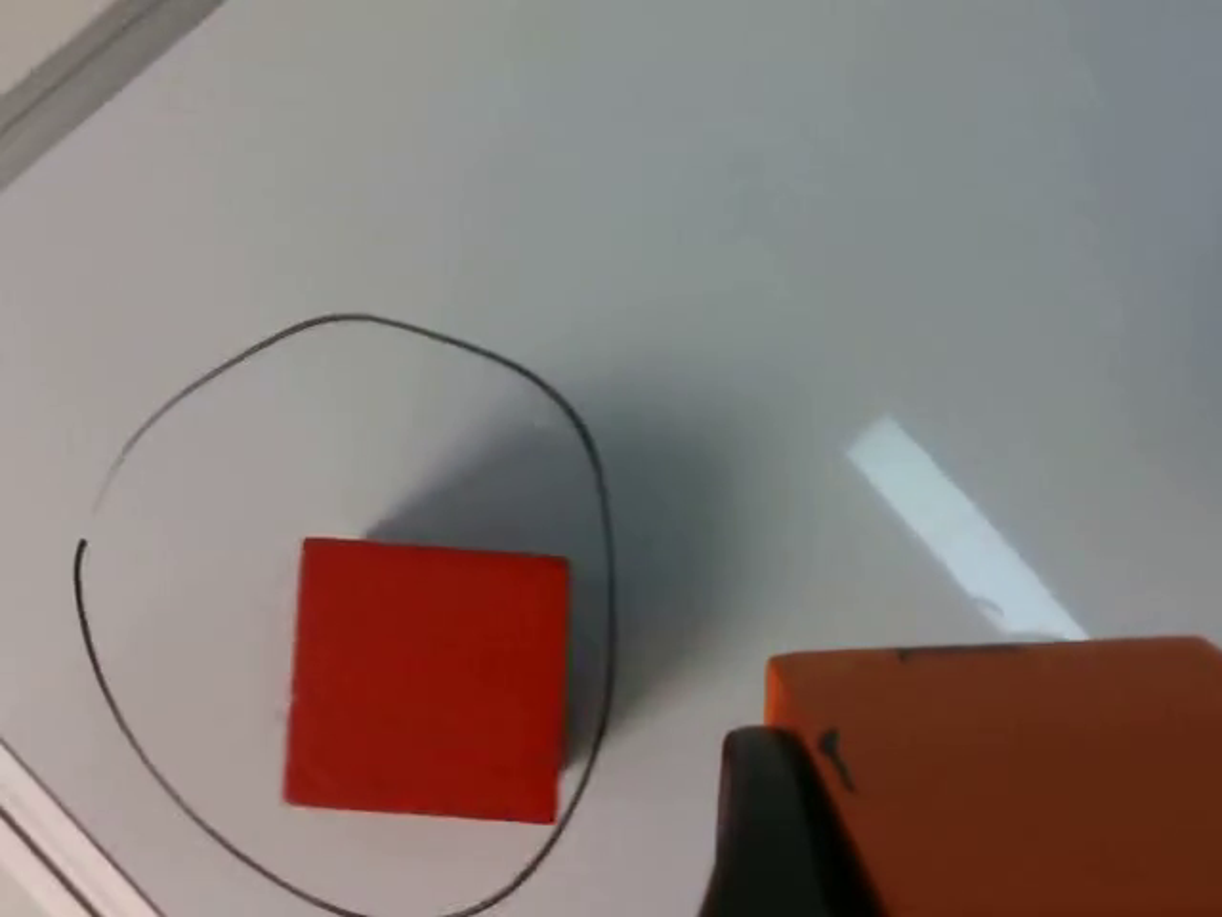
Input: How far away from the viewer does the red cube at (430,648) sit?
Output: Roughly 0.211 m.
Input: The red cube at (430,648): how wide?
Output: Just about 0.048 m.
